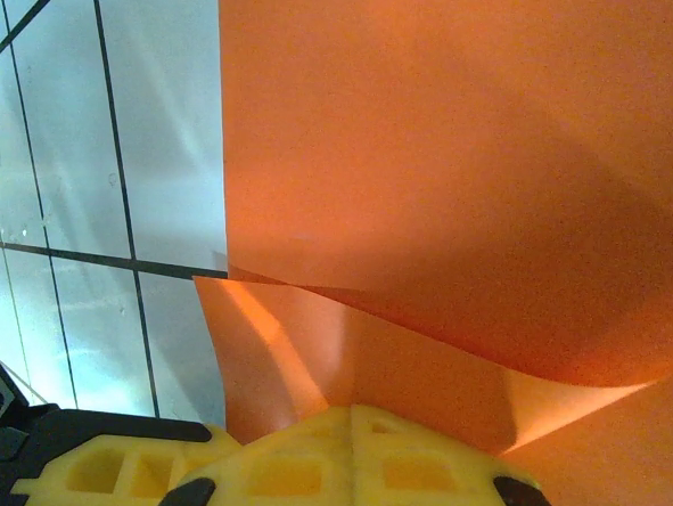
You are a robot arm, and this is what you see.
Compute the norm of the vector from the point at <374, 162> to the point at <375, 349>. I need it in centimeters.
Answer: 3.5 cm
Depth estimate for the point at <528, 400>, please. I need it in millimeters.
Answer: 67 mm
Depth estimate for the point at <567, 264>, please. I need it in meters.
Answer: 0.061 m
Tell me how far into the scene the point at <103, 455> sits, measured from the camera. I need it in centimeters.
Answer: 9.9 cm
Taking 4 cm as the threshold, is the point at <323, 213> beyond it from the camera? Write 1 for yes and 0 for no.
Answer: 1
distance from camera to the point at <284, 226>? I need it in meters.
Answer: 0.099 m
